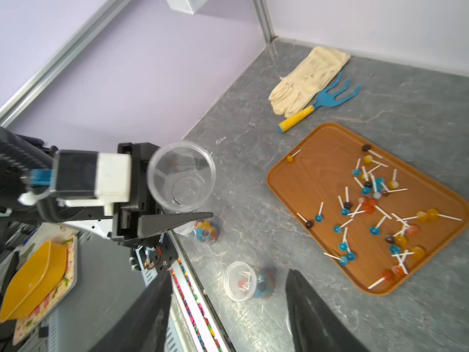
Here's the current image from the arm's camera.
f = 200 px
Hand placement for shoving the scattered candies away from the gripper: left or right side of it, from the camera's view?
left
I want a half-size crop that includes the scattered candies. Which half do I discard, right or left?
left
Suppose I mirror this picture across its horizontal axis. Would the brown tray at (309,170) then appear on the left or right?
right
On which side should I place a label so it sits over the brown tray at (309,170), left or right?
right
